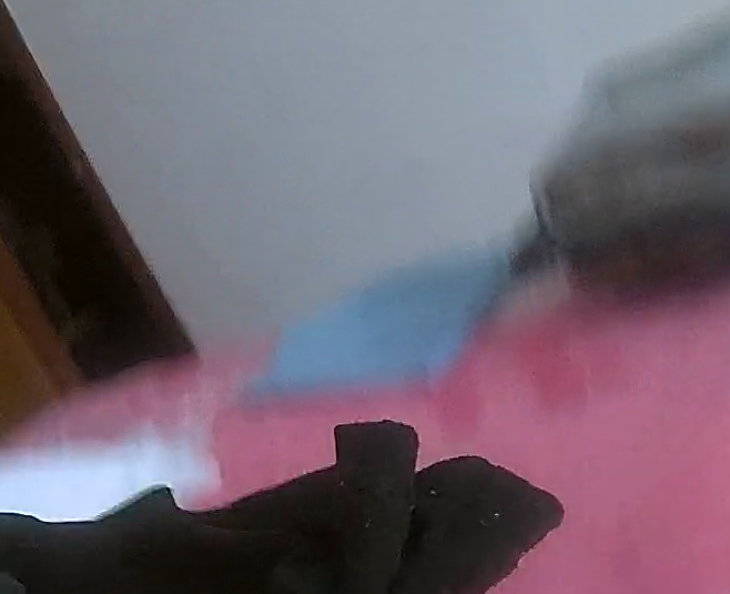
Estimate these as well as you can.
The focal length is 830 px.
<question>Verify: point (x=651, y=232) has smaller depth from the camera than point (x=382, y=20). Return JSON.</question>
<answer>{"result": true}</answer>
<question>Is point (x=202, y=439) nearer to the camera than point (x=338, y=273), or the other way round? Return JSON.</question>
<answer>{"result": "point (x=202, y=439)"}</answer>
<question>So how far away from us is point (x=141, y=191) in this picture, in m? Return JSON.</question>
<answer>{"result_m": 2.22}</answer>
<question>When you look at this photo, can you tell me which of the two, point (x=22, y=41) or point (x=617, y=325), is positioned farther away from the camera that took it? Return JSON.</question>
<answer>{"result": "point (x=22, y=41)"}</answer>
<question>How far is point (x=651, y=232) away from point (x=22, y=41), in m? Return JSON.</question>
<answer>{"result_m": 2.10}</answer>
